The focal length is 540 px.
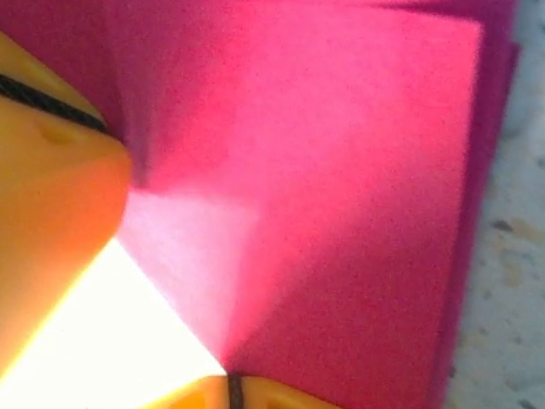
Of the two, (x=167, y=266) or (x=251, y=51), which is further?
(x=167, y=266)

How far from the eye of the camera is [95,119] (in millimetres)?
78

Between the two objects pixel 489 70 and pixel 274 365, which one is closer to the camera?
pixel 489 70

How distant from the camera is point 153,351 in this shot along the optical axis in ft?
0.329

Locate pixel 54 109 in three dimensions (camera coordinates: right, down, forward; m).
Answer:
(-0.030, -0.013, 0.073)

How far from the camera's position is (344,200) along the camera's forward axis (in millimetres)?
67

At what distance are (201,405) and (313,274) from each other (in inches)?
1.03

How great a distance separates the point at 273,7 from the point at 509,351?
1.99 inches

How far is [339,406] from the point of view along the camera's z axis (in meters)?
0.079

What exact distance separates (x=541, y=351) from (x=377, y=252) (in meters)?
0.023

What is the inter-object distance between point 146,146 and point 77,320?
0.048 metres

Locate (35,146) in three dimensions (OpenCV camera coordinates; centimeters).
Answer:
(-2.6, -0.6, 5.7)

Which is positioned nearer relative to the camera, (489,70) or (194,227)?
(489,70)

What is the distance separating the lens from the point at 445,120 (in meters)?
0.059

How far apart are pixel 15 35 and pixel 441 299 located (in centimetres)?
7.3

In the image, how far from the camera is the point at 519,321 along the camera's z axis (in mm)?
66

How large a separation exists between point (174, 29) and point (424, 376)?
56 millimetres

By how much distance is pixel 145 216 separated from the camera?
3.31 inches

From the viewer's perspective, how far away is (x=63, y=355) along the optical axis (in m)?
0.115

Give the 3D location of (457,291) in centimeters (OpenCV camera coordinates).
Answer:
(2.2, 1.1, 6.7)

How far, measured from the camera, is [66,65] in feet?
0.259
